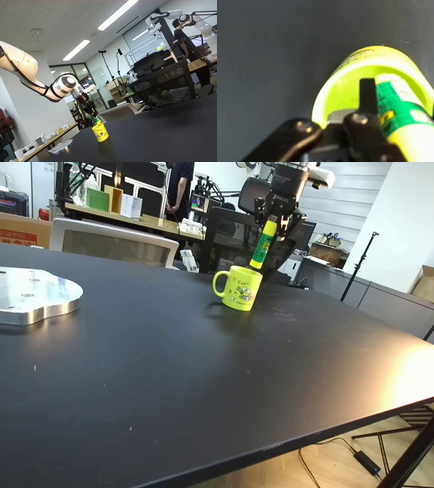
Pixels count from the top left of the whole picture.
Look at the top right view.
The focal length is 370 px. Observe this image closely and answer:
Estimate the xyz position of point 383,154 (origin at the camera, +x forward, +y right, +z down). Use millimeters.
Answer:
(100, 16, 20)

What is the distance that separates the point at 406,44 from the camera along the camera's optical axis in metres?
0.33

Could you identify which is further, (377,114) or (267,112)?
(267,112)

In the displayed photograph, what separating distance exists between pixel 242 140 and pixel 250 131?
0.01 meters

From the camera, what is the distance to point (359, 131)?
119mm

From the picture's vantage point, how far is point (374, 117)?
5.11 inches

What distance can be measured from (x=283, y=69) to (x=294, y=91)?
0.079ft

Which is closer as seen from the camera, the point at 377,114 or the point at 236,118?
the point at 377,114

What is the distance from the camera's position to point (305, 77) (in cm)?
35.2

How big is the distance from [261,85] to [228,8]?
0.08 m

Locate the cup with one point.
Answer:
(383,52)

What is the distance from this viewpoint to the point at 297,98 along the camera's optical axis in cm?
35.7

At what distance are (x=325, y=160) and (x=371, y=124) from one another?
0.02 meters

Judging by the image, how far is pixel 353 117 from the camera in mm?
128

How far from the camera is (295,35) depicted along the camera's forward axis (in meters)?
0.34

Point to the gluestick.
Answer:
(406, 113)

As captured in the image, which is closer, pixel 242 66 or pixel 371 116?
pixel 371 116

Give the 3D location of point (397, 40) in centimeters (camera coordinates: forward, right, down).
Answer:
(33.1, 6.5, -3.6)

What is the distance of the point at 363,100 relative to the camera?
0.477 ft
